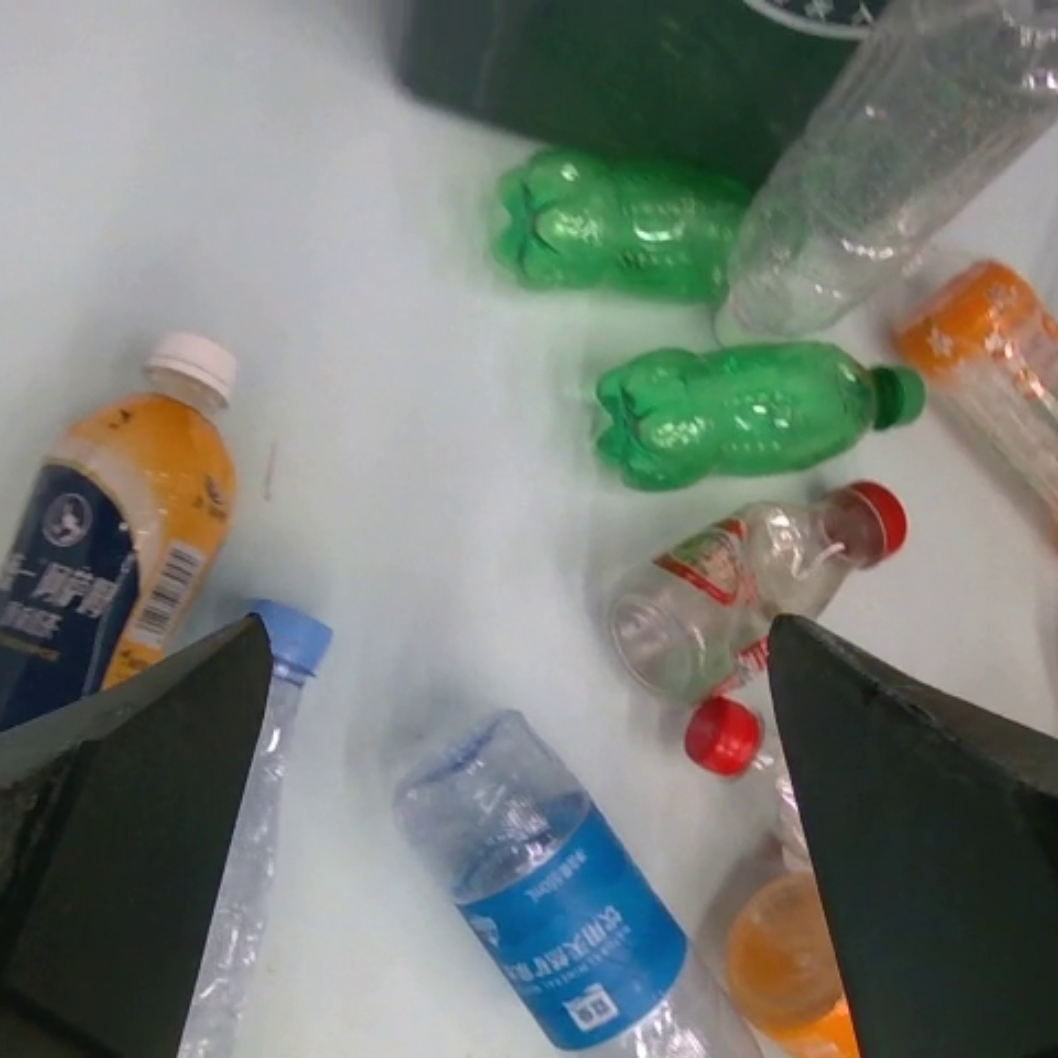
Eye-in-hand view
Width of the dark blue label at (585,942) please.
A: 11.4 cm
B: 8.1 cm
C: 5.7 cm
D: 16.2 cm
C
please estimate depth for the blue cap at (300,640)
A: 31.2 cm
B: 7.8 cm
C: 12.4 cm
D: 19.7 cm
A
